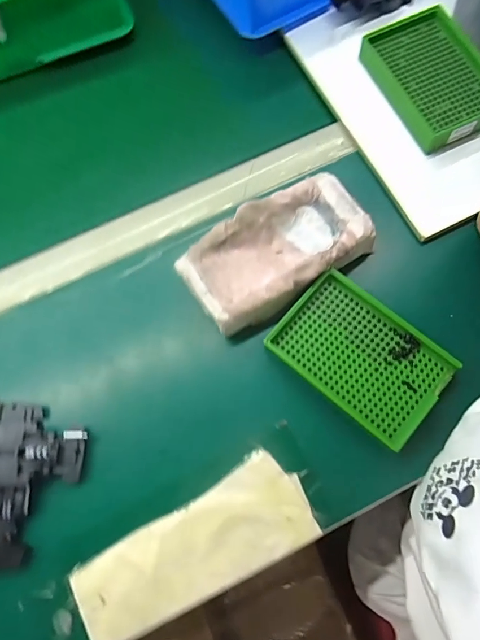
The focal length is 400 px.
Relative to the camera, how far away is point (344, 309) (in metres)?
0.342

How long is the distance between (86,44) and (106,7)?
0.050 m

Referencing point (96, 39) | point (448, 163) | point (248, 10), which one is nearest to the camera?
point (448, 163)

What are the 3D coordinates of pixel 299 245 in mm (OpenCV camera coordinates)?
(56, -68, 367)

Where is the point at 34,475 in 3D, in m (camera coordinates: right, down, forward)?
(-0.164, 0.126, 0.328)

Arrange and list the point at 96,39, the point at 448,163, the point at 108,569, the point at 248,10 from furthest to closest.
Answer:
the point at 96,39 → the point at 248,10 → the point at 448,163 → the point at 108,569

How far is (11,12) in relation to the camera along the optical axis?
0.425m

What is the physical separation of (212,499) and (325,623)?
320mm

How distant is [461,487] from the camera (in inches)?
8.09

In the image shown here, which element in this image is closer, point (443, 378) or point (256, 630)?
point (443, 378)

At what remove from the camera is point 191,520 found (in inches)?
12.30

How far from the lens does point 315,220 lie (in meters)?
0.367

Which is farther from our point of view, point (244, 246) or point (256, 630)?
point (256, 630)

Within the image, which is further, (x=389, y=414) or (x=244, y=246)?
(x=244, y=246)

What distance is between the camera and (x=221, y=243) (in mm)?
356

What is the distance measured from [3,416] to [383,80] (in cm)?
47.2

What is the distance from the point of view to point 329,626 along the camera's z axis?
18.66 inches

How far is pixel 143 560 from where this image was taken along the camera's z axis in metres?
0.308

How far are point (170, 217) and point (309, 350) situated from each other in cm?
19.4

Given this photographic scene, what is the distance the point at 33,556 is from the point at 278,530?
19.6 cm

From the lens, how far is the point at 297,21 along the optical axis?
43.9 centimetres

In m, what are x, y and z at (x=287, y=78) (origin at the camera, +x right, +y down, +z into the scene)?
(0.056, -0.270, 0.457)

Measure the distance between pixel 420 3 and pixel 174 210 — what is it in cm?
35.1
